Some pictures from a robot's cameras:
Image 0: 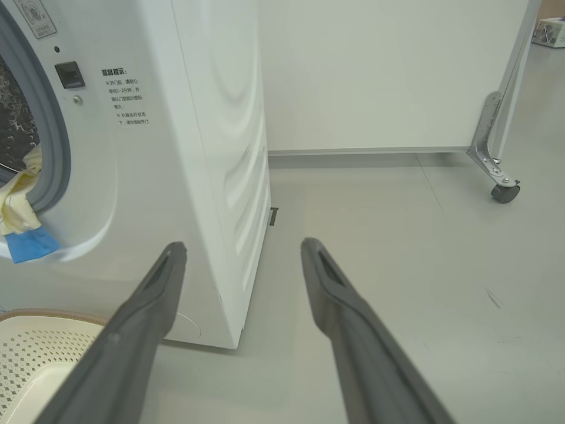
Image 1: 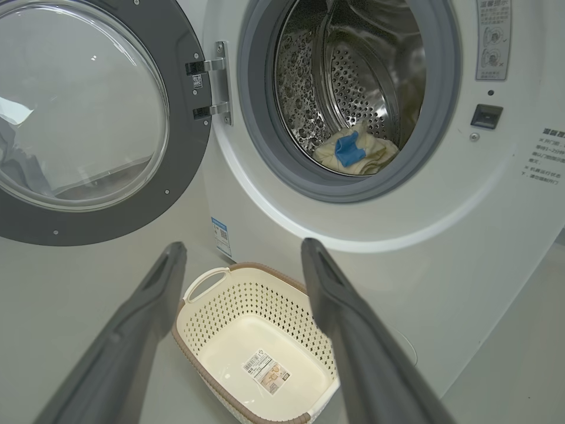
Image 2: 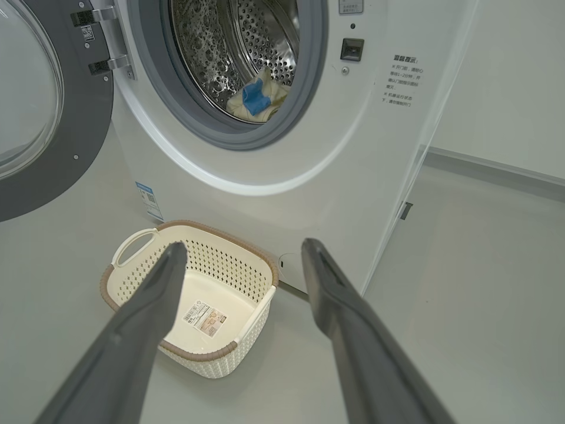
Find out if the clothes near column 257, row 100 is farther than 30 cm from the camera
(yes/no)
Yes

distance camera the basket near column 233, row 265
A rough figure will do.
Seen from the camera, the basket near column 233, row 265 lies at a depth of 60 cm.

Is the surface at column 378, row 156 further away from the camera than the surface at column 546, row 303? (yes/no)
No

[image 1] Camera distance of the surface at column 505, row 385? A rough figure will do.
Looking through the camera, the surface at column 505, row 385 is about 56 cm away.

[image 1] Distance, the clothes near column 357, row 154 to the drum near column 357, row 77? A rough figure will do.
As the crow flies, the clothes near column 357, row 154 to the drum near column 357, row 77 is 24 cm.

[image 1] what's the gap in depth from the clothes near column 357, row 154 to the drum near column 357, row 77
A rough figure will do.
The additional distance from the camera to the drum near column 357, row 77, beyond the clothes near column 357, row 154, is 13 cm.

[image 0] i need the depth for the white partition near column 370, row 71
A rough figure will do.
In camera coordinates, the white partition near column 370, row 71 has a depth of 81 cm.

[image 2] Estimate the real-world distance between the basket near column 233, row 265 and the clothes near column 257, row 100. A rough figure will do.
A string stretched from the basket near column 233, row 265 to the clothes near column 257, row 100 would measure 33 cm.

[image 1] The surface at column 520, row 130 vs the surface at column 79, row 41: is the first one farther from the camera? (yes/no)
No

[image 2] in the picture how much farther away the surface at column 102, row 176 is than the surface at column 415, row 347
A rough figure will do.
Behind the surface at column 415, row 347, at a greater camera distance, sits the surface at column 102, row 176, by 41 cm.

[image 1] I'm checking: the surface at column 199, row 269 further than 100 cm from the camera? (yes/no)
No

